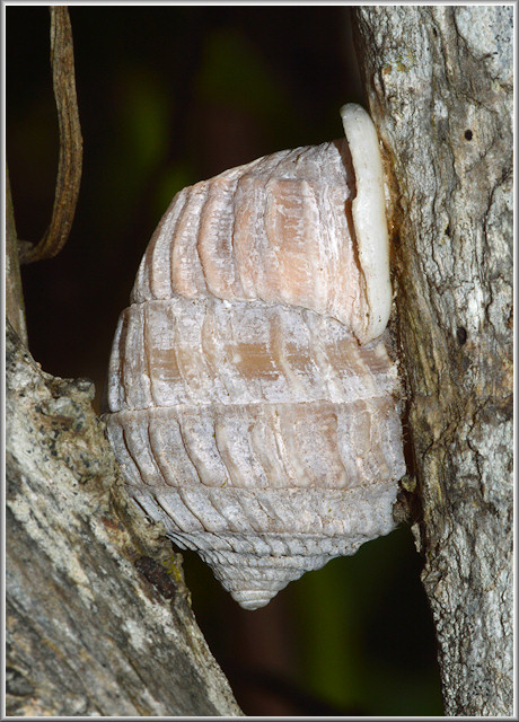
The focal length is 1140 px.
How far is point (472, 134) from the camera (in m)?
0.055
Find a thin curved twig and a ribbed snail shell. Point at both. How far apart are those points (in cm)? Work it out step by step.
Thin curved twig: pixel (66, 141), depth ≈ 6.9 cm
Ribbed snail shell: pixel (263, 367), depth ≈ 5.9 cm
Gap in the image plane ≈ 1.8 cm
Depth gap = 6.9 − 5.9 = 1.0 cm
Total distance = √(gap in the image plane² + depth gap²) = √(1.8² + 1.0²) = 2.1 cm
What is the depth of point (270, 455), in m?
0.060
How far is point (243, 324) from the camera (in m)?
0.060
